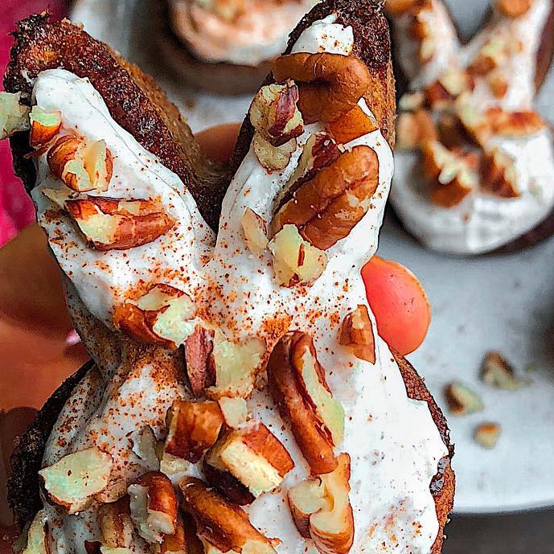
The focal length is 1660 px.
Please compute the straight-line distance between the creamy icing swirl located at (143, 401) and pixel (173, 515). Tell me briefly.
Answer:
Looks like 1.7 centimetres.
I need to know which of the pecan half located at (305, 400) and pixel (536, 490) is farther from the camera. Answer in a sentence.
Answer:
Pixel (536, 490) is more distant.
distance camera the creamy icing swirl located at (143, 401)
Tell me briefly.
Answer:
Around 24.0 centimetres.
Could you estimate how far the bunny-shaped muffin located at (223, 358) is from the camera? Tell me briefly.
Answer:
Approximately 24.0 centimetres.
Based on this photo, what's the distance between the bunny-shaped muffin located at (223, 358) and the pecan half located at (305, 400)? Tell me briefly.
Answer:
Straight line: 1.4 centimetres.
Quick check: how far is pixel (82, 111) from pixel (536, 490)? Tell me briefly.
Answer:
Roughly 14.8 centimetres in a straight line.
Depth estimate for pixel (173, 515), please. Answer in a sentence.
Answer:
The camera is 23.2 centimetres from pixel (173, 515).
